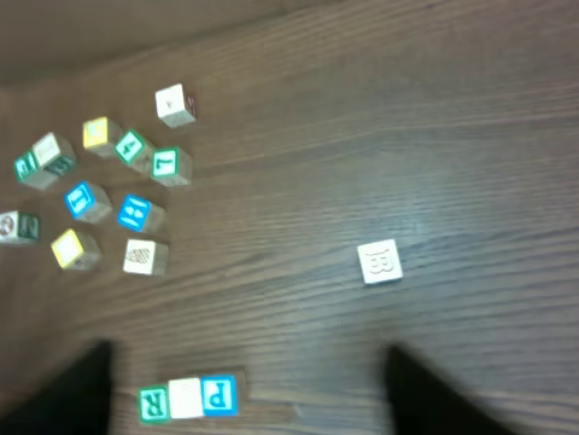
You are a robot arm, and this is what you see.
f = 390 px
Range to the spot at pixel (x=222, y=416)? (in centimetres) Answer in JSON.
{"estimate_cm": 34.4}
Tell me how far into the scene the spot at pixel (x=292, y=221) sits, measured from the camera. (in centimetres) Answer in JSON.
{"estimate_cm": 36.8}
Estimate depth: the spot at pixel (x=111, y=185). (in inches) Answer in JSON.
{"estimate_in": 16.6}
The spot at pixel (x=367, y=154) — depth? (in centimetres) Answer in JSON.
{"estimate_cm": 36.6}
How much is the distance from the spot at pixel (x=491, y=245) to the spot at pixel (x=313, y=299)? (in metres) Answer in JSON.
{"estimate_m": 0.152}
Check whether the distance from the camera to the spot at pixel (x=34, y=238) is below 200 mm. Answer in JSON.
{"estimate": false}
